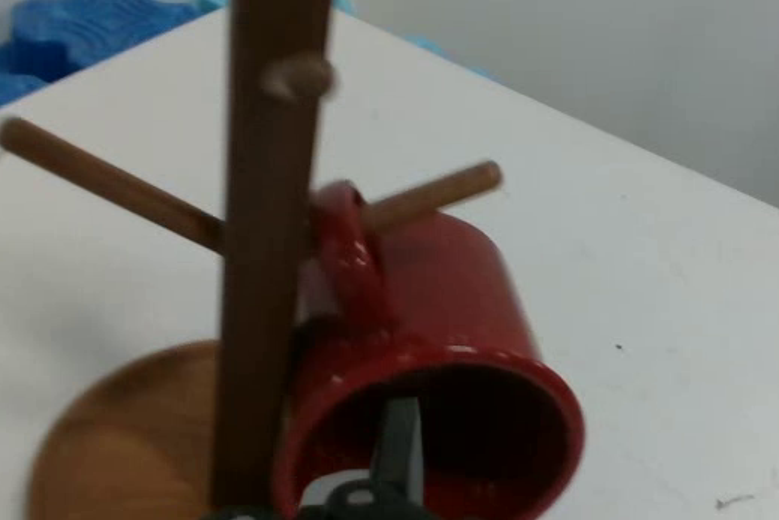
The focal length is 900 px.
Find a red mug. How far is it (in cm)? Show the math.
Location: (413, 308)
Endpoints: (301, 348), (567, 387)
Apparent span = √((567 - 301)² + (387 - 348)²) = 269 px
Actual span ≈ 8.5 cm
Depth = focal length · actual span / apparent span = 900 · 8.5 / 269 = 28.4 cm
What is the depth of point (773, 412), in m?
0.469
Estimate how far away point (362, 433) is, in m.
0.348
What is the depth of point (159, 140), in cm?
51.9
